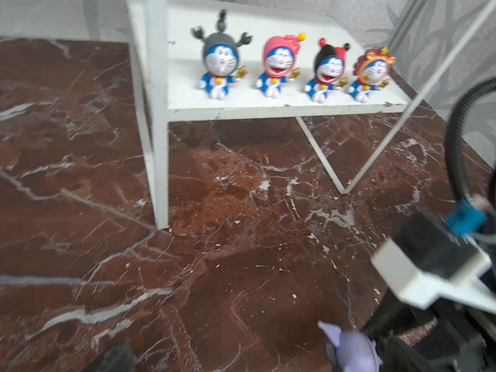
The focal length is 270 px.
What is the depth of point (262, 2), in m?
0.61
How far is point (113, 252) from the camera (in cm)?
29.8
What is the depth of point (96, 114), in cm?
40.1
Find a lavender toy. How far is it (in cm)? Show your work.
Position in the image: (358, 359)
Opposite edges: (336, 358), (375, 343)
Size in the image = sqrt((375 - 336)**2 + (358 - 343)**2) = 42 px
Real size ~ 3.4 cm
Depth = focal length * real size / size in the image = 270 * 3.4 / 42 = 21.9 cm
